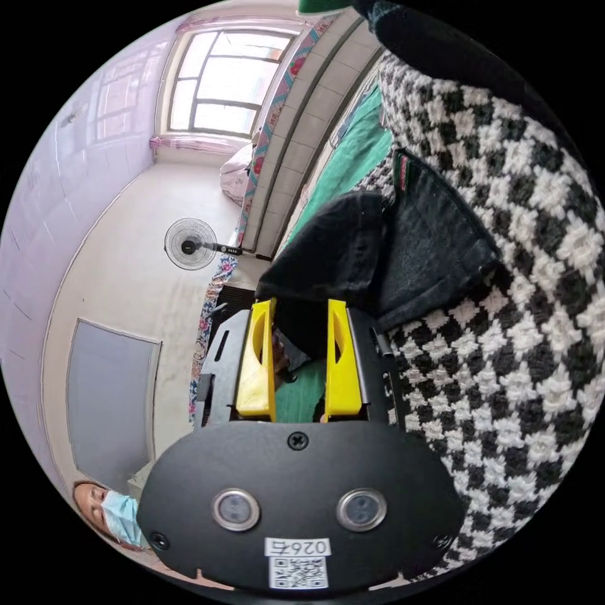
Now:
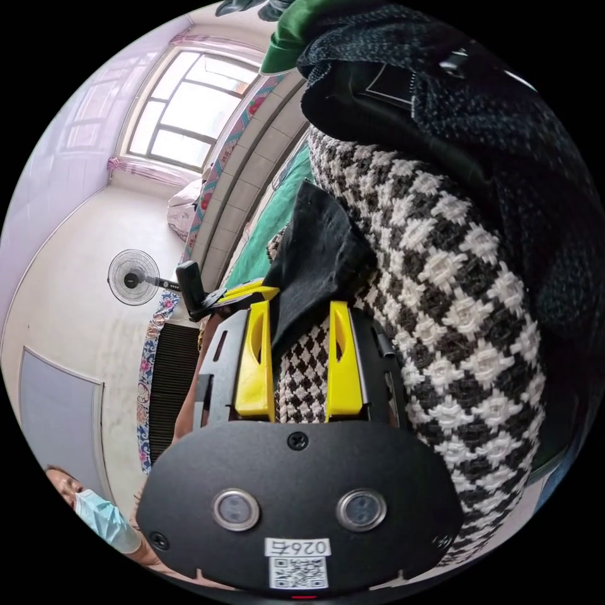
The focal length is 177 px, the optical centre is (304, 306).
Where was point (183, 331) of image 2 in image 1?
[241, 292]
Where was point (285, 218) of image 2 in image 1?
[349, 178]
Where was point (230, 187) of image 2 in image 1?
[283, 149]
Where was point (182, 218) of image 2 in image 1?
[236, 184]
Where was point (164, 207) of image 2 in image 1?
[216, 175]
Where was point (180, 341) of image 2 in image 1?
[238, 302]
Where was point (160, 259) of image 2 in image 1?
[216, 225]
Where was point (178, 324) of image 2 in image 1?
[236, 286]
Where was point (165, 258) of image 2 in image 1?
[221, 223]
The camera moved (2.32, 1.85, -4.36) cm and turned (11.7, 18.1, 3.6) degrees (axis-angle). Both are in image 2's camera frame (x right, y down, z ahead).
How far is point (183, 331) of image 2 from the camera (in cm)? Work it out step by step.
Match in image 1: (241, 292)
Lens distortion: too large to triangulate
Depth ≈ 158.6 cm
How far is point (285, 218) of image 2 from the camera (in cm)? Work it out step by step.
Match in image 1: (349, 178)
Lens distortion: too large to triangulate
Depth ≈ 50.3 cm
